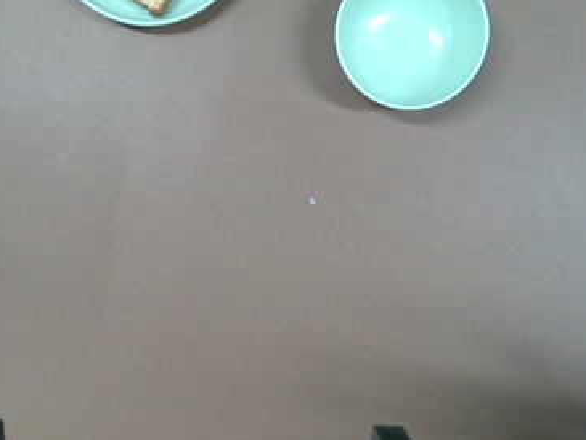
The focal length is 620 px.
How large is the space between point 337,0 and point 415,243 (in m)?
0.249

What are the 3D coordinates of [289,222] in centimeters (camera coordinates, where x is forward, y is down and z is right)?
(62.7, 0.2, -0.4)

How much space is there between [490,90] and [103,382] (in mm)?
487

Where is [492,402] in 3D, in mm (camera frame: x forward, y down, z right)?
(647, 184, 199)

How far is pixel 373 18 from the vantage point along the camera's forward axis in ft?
1.951

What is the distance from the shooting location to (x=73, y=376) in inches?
24.83

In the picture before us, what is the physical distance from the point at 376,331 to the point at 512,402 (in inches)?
6.09

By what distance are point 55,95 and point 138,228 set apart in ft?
0.523

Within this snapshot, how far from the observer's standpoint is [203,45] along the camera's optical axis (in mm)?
611

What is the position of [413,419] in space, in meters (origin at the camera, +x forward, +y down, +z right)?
(0.646, 0.203, 0.121)

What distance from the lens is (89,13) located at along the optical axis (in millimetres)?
604

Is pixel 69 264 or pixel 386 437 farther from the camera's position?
pixel 69 264

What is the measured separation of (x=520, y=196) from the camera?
633 millimetres

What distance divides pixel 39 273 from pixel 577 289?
54.1 centimetres

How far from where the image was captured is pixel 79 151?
24.18 inches

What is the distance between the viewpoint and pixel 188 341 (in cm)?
63.2

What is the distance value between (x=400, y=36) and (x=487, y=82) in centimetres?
9.7

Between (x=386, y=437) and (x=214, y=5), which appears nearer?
(x=386, y=437)

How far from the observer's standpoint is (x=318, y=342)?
0.637 metres

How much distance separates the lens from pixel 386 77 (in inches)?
23.79
